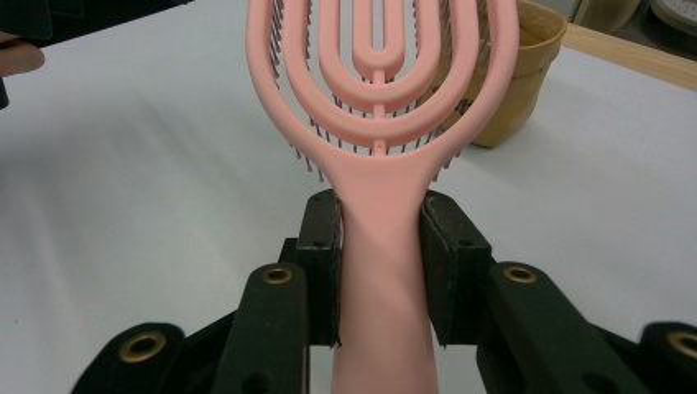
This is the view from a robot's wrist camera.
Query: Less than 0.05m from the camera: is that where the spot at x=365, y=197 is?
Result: no
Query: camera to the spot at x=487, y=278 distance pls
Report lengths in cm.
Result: 6.8cm
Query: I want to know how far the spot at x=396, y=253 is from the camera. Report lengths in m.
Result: 0.077m
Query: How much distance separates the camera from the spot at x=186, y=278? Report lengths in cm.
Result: 20.4cm
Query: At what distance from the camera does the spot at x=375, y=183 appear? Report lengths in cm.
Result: 8.2cm
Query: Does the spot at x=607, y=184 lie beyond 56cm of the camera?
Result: no
